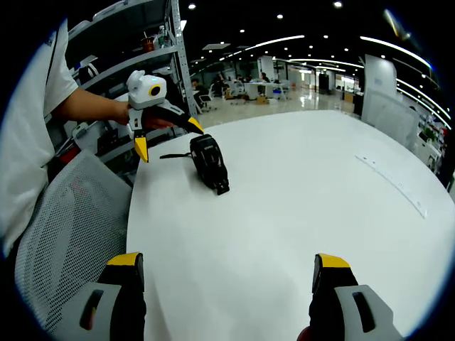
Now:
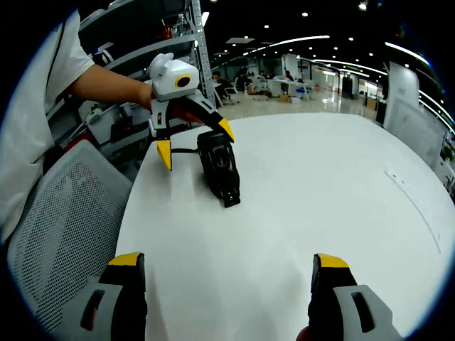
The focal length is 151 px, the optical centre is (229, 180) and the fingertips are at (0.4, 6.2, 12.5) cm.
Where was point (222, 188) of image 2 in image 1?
[214, 180]
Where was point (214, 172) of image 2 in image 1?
[206, 167]
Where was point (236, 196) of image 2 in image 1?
[226, 185]
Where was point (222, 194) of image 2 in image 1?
[214, 184]
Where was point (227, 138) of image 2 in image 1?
[213, 140]
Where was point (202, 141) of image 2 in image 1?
[194, 144]
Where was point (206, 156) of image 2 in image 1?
[199, 155]
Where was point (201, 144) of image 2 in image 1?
[194, 146]
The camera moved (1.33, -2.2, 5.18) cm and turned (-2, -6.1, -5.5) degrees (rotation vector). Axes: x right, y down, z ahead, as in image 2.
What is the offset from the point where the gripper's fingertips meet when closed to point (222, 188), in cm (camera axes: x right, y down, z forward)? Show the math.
Match in image 1: (214, 180)
Lens distortion: small
Without the rotation = (214, 180) rotated by (2, 6.1, 5.5) degrees = (230, 174)
Shift in y = 174 - 188 = -14 px
Pixels from centre = 174 - 180 = -6 px
Depth = (focal length * move down - pixels from centre * move ahead) / shift = (151 * (-2.2) - (-6) * 5.18) / (-14) = (-332.2 - (-31.08)) / (-14) = -301.12 / (-14) = 21.5 cm
Right of the camera = (x - centre x) * depth / focal length = (222 - 229) * 21.5 / 151 = -1.0 cm
Down from the camera = (y - centre y) * depth / focal length = (188 - 180) * 21.5 / 151 = 1.1 cm
Offset = (right, down, depth) - fingertips = (-1.0, 1.1, 21.5) - (0.4, 6.2, 12.5) = (-1.4, -5.1, 9.0) cm
Is that point where the fingertips would close? no
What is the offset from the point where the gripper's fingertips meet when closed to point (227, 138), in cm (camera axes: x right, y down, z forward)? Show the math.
Match in image 1: (213, 140)
Lens distortion: small
Without the rotation = (213, 140) rotated by (2, 6.1, 5.5) degrees = (233, 134)
Shift in x = 233 - 227 = 6 px, too small to triangulate
Depth: about 22.4 cm
Right of the camera = (x - centre x) * depth / focal length = (227 - 229) * 22.4 / 151 = -0.3 cm
Down from the camera = (y - centre y) * depth / focal length = (138 - 180) * 22.4 / 151 = -6.2 cm
Offset = (right, down, depth) - fingertips = (-0.3, -6.2, 22.4) - (0.4, 6.2, 12.5) = (-0.7, -12.4, 9.9) cm
Is that point where the fingertips would close? no
